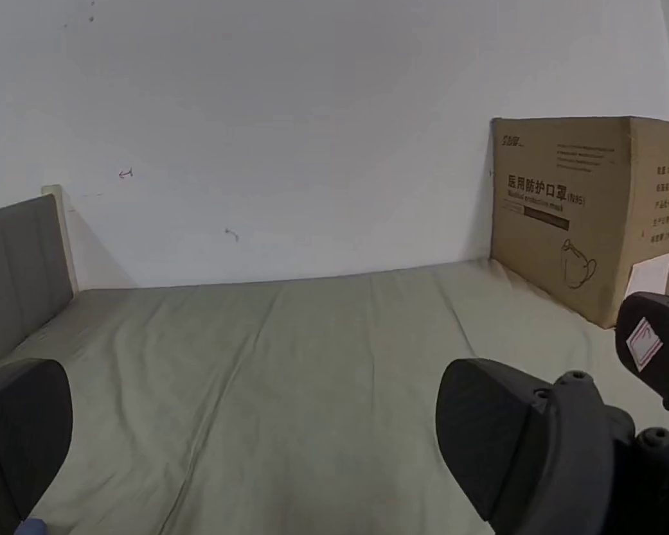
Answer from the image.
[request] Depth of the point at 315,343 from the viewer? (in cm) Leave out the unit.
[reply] 82.4
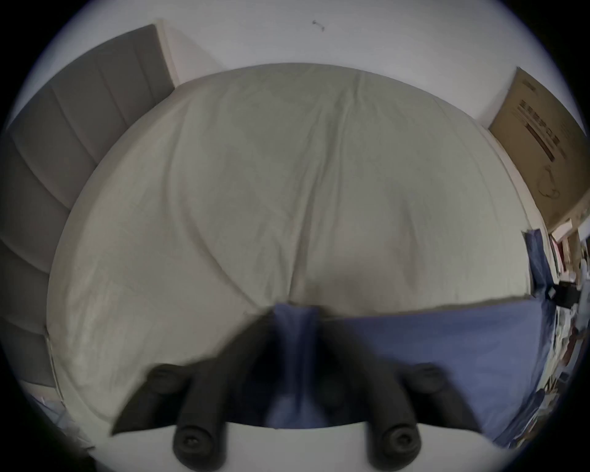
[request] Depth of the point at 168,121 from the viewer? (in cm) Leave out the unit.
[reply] 24.2
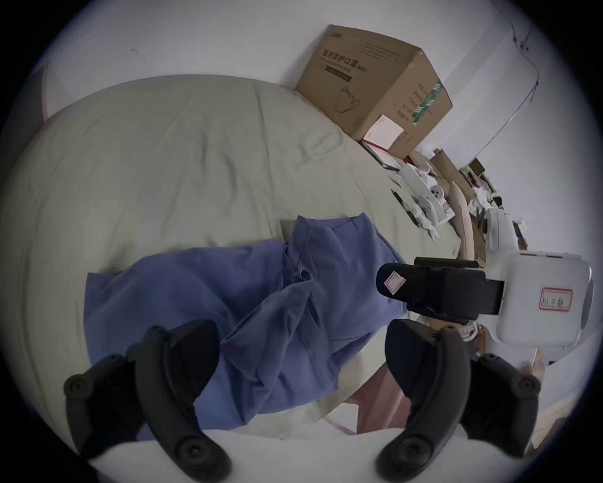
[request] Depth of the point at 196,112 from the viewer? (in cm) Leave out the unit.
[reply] 30.5
